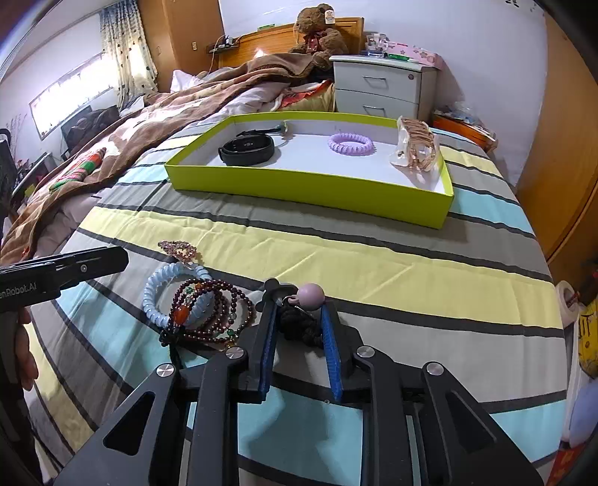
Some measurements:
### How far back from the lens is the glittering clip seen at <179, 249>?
16.0 centimetres.

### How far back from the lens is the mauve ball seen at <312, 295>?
11.9 centimetres.

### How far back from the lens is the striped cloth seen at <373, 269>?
14.2 centimetres.

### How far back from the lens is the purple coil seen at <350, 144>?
25.0 centimetres.

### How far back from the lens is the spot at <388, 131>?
23.8 centimetres.

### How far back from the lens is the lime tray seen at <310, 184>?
16.9 centimetres.

